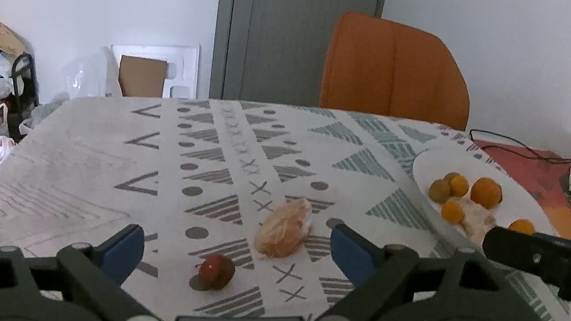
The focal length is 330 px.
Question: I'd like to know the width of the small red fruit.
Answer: 2.3 cm

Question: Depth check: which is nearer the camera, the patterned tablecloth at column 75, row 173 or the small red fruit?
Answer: The small red fruit

